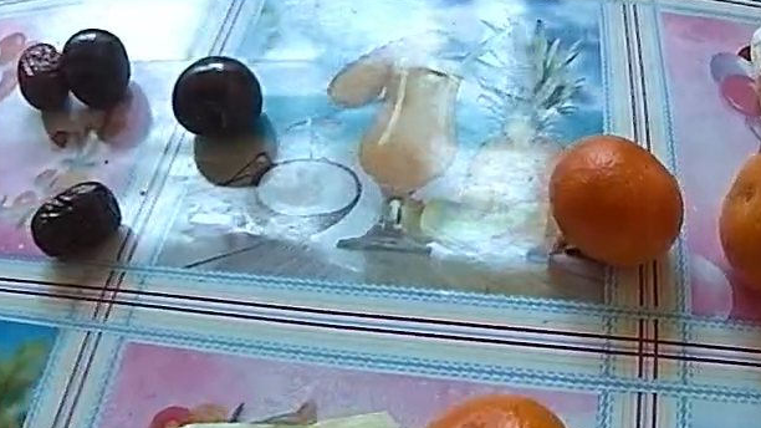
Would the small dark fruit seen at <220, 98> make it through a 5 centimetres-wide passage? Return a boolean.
true

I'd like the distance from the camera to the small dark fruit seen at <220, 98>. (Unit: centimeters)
About 22.3 centimetres.

